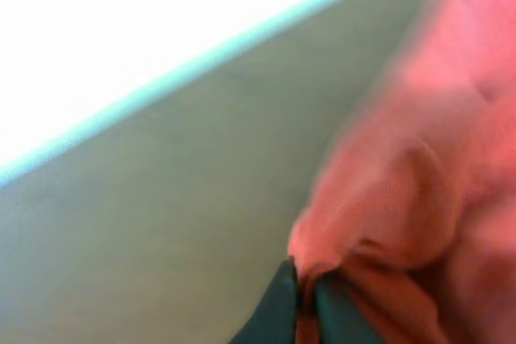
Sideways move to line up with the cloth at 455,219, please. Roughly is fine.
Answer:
Lining my fingers up with the cloth at 455,219 takes a sideways move of 0.08m to the right.
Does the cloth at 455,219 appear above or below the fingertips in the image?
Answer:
In the image, the cloth at 455,219 is above the fingertips.
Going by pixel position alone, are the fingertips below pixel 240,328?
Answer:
No.
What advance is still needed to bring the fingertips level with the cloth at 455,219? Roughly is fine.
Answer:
In the gripper's forward direction, the gap from the tips to the cloth at 455,219 measures 0.07m.
